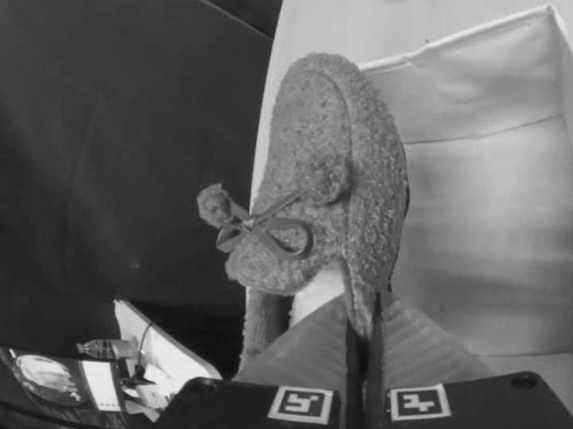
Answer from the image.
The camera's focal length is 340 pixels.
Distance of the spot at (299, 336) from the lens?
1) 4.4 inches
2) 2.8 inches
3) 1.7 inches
1) 4.4 inches
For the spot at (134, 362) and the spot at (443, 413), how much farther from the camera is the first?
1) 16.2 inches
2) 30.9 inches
2) 30.9 inches
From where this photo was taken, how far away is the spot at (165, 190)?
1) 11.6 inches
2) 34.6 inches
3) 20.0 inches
2) 34.6 inches
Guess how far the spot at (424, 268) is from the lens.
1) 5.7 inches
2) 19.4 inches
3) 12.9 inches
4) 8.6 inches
3) 12.9 inches
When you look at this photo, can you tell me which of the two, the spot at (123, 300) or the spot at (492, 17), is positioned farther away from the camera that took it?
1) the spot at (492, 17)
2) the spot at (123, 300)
2) the spot at (123, 300)
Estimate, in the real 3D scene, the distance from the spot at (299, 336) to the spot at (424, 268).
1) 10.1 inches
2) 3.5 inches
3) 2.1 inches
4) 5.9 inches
1) 10.1 inches
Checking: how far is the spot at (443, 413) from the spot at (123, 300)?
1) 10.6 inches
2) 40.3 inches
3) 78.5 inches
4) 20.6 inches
2) 40.3 inches
